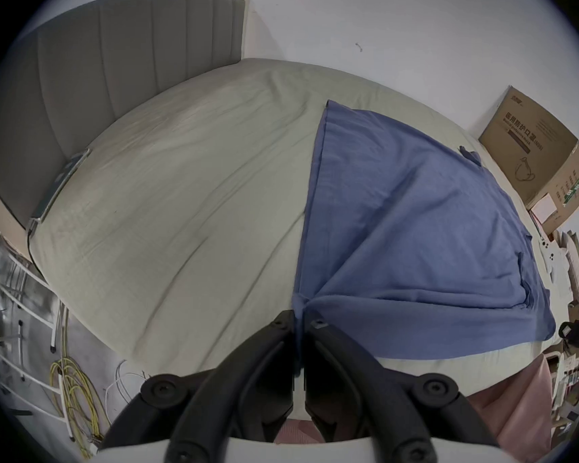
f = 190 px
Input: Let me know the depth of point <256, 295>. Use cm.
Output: 13.2cm
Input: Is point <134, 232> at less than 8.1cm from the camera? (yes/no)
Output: No
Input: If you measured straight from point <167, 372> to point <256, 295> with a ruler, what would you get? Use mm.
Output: 89mm
